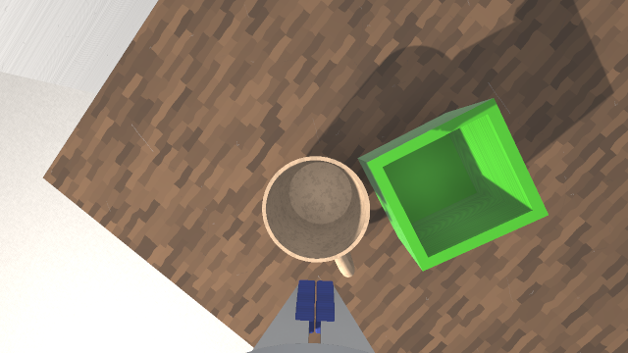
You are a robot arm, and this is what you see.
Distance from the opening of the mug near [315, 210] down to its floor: 74 mm
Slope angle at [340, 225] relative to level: 83 degrees
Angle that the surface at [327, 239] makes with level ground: 86 degrees
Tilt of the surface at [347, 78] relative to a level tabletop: 0 degrees
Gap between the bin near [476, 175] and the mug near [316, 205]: 10 mm
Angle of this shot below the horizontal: 83 degrees
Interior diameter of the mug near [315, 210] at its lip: 73 mm
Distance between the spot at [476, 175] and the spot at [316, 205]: 150 mm
